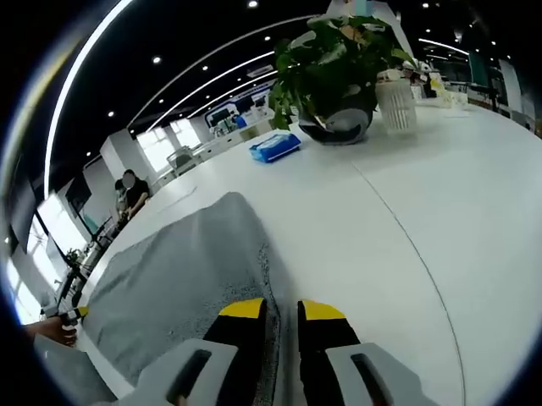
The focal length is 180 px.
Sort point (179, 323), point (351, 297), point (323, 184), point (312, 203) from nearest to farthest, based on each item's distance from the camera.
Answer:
point (351, 297)
point (179, 323)
point (312, 203)
point (323, 184)

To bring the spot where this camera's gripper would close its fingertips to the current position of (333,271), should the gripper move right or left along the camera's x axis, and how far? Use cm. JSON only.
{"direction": "right", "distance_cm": 3.2}

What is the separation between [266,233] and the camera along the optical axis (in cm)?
20.8

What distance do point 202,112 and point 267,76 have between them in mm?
2801

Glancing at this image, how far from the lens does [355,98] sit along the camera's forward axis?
26.2 centimetres

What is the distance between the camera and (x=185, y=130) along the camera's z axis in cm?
541.3

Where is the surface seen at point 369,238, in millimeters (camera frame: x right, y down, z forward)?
(80, 19, 143)

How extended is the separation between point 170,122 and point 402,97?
7.079m

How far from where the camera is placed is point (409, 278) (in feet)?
0.320

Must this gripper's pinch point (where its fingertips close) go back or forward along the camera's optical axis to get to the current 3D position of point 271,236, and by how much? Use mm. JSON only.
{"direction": "forward", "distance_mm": 73}

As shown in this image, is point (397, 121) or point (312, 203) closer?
point (312, 203)

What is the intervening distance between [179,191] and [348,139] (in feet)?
2.191

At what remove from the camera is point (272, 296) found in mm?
132

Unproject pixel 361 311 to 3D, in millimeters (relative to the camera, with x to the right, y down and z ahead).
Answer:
(55, 64, 98)

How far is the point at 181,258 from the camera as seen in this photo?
0.223 m

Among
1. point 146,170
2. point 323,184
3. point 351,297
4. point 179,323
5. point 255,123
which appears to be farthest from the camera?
point 146,170

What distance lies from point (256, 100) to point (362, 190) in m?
5.949

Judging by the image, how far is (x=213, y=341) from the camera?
0.061 metres

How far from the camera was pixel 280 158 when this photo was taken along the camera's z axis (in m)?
0.429

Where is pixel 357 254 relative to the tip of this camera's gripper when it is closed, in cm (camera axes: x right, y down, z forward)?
(5.4, -2.4, 0.8)

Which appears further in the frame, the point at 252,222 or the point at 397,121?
the point at 397,121

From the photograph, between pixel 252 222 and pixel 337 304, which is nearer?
pixel 337 304

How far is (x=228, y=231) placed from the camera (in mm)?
235

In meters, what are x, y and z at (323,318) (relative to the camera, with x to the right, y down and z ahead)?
(0.023, 0.054, 0.082)

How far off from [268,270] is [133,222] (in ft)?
3.127

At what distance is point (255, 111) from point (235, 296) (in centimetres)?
326.0

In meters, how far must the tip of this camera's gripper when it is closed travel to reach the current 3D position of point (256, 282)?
0.037
